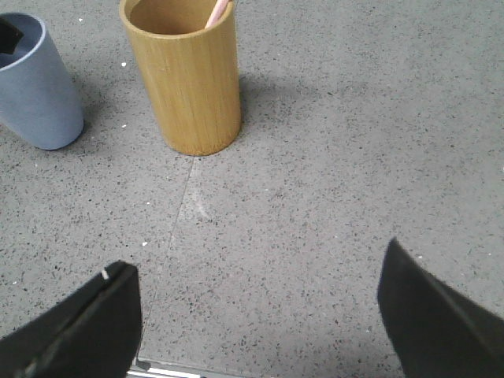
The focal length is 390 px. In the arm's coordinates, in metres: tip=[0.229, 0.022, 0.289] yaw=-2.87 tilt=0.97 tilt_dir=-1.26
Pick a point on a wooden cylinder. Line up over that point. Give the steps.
Wooden cylinder: pixel (186, 61)
Where the gripper would land: below the picture
Gap right in the picture ≈ -0.051 m
Gap up in the picture ≈ 0.186 m
Picture right, in the arm's axes = (cos(yaw), sin(yaw)) = (cos(-2.87), sin(-2.87)) = (-0.963, -0.268)
Picture up, in the arm's axes = (-sin(yaw), cos(yaw)) = (0.268, -0.963)
Move = gap right · picture right + gap up · picture up = -0.051 · (-0.963, -0.268) + 0.186 · (0.268, -0.963) = (0.099, -0.165) m
New position = tip + move = (0.229, 0.022) + (0.099, -0.165) = (0.328, -0.143) m
Distance to move = √(0.099² + (-0.165)²) = 0.192 m
Lined up before the move (within 0.02 m)? 0.192 ≥ 0.02, so no
